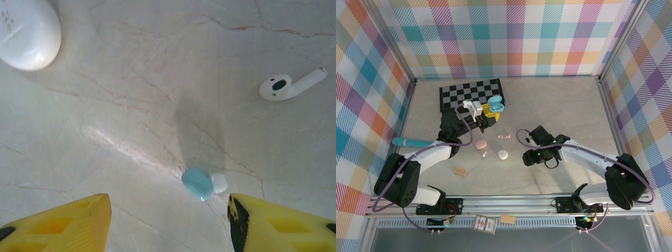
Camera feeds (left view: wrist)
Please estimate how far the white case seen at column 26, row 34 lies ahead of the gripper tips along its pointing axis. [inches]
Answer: about 2.7 in
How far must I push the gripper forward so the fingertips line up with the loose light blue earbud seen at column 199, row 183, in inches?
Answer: about 1.1 in
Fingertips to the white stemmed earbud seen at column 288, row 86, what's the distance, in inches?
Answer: about 3.2 in
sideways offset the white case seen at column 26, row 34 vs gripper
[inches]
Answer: 3.4 in left
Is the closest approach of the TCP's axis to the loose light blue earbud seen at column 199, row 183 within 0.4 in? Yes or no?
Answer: no
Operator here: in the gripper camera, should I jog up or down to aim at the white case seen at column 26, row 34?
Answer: up
